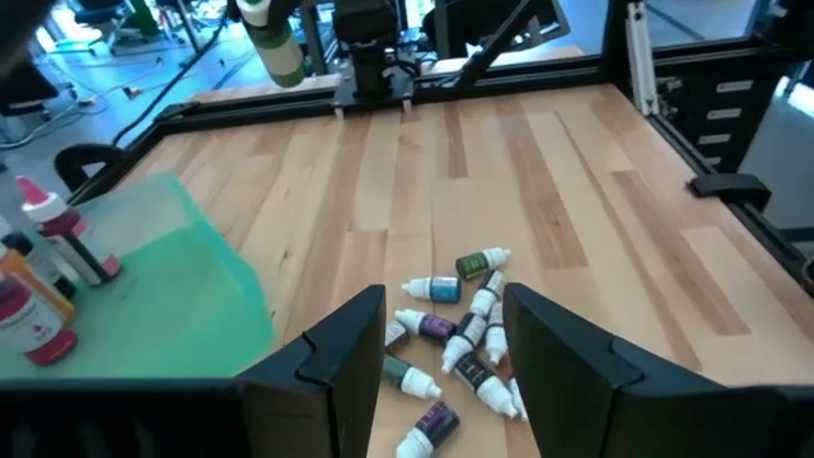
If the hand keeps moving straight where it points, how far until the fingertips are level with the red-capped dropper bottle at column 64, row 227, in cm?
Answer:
25.1 cm
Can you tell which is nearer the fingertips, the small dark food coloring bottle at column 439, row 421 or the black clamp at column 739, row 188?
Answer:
the small dark food coloring bottle
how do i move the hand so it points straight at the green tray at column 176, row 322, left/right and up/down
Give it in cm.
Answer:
left 21.6 cm, down 14.1 cm
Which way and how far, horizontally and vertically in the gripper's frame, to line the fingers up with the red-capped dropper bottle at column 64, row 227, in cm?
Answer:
left 32.4 cm, down 6.6 cm
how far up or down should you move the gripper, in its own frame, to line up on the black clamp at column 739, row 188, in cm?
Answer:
down 3.7 cm
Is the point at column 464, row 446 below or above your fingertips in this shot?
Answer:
below
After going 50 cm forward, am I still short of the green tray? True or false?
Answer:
false
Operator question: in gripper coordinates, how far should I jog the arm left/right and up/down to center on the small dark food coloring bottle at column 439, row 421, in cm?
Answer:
right 0.7 cm, down 13.7 cm
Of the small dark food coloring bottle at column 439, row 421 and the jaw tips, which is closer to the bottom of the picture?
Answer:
the small dark food coloring bottle at column 439, row 421
